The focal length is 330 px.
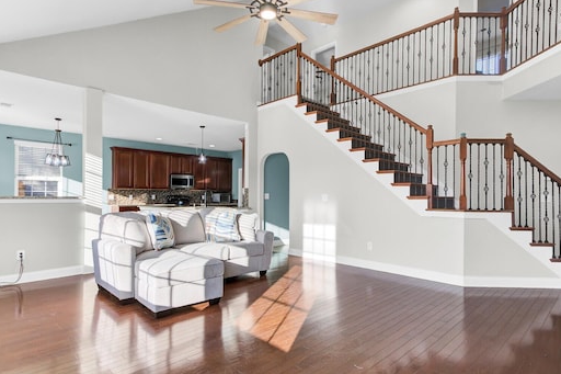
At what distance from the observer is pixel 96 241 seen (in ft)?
13.5

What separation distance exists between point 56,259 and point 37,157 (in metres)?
4.80

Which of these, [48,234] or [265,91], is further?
[265,91]

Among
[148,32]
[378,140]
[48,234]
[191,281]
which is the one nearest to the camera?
[191,281]

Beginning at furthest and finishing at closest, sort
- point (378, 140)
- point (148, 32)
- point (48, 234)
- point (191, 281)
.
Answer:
point (378, 140)
point (148, 32)
point (48, 234)
point (191, 281)

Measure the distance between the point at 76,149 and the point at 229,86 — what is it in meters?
4.92

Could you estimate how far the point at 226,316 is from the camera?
10.6 feet

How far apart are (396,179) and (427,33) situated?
3.52 m

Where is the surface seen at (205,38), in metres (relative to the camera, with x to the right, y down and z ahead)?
(-1.40, -2.78, 6.30)

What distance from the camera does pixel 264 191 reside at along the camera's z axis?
7.23m

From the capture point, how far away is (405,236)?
480 centimetres

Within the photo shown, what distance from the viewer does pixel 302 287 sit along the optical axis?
165 inches

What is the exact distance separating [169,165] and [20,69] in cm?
569

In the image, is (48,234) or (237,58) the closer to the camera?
(48,234)

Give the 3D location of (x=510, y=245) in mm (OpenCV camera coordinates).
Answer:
(2985, 753, 4178)

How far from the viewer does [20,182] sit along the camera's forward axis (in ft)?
26.1

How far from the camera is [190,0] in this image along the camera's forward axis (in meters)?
5.36

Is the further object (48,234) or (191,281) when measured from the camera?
(48,234)

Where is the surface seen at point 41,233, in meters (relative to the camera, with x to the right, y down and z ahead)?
(-3.20, 0.62, 4.60)

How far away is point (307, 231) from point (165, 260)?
3.18 meters

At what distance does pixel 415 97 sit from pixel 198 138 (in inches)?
219

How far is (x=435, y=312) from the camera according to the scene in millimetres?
3323

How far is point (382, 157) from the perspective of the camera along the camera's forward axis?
6005mm
